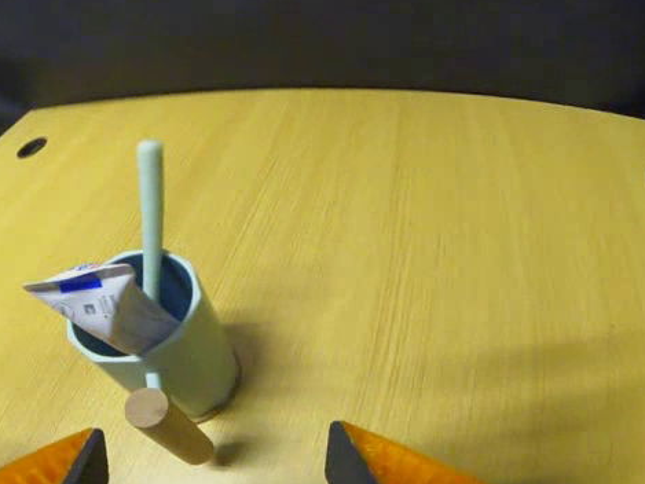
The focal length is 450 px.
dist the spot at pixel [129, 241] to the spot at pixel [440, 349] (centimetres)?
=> 29.0
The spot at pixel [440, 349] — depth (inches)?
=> 11.0
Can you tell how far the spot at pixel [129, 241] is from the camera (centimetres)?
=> 38.2
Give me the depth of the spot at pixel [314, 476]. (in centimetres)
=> 22.4
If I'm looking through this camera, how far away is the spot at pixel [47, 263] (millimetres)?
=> 370
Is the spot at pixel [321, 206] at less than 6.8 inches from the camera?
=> Nope.
